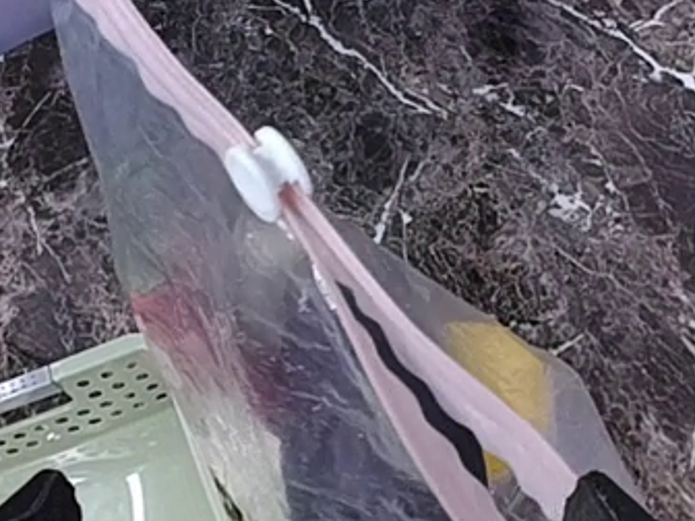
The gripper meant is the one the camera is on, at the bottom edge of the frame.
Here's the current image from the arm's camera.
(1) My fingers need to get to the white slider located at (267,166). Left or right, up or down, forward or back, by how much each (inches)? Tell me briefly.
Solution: That's 0.4 inches left, 1.2 inches up and 2.0 inches forward.
